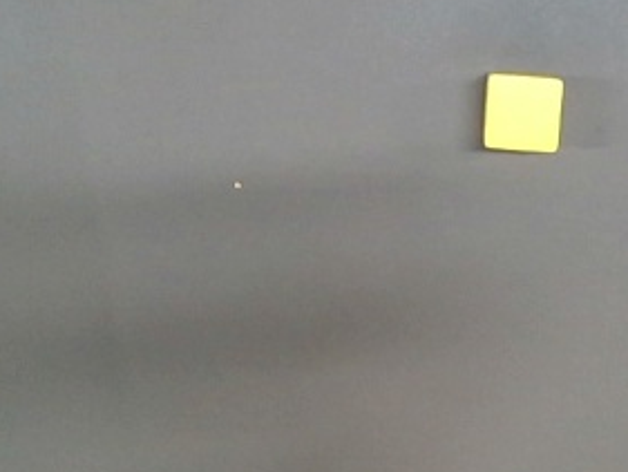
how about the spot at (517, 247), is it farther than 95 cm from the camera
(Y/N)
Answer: N
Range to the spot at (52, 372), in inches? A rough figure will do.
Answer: 28 in
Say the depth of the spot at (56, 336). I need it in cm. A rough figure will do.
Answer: 70 cm
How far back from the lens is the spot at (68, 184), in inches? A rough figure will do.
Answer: 27 in
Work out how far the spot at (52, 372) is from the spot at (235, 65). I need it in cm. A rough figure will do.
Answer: 28 cm
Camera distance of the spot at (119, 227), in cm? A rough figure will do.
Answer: 67 cm
